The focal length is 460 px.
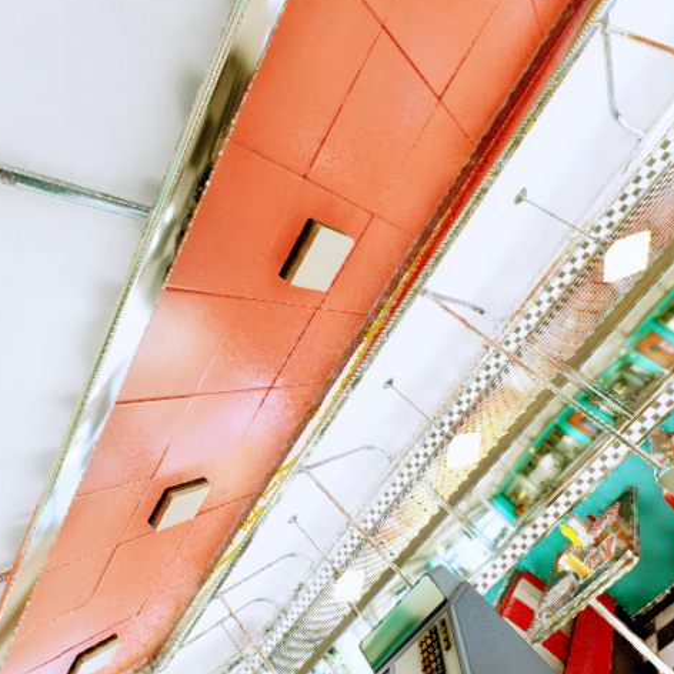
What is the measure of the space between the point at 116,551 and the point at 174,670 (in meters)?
3.72

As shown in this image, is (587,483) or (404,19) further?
(587,483)

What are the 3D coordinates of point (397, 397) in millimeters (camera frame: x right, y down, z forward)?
(673, 686, 4978)

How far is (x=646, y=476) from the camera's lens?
4.08 m

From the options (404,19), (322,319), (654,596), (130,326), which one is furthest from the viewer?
(654,596)

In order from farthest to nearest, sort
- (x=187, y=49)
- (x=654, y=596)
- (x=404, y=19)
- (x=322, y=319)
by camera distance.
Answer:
(x=654, y=596), (x=322, y=319), (x=404, y=19), (x=187, y=49)

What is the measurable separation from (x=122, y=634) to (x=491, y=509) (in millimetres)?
3884

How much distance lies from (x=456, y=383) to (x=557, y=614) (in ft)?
8.12

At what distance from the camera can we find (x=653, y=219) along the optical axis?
4203 mm

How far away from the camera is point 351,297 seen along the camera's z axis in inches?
126

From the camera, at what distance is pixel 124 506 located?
9.19 ft

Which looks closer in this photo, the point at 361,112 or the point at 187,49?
the point at 187,49

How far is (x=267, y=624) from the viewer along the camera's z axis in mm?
6364

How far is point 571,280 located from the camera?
14.7 ft

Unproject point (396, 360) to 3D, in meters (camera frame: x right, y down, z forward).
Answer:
(0.55, 0.24, 4.23)

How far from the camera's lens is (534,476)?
463 cm

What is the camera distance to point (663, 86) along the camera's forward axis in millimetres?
4081

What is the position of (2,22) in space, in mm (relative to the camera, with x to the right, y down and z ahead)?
(-755, -703, 1116)

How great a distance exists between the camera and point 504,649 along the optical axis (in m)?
1.02

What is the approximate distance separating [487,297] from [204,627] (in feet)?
16.8

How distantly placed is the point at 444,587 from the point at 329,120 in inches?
74.9

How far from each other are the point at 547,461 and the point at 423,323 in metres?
2.03

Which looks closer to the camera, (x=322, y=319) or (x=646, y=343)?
(x=322, y=319)
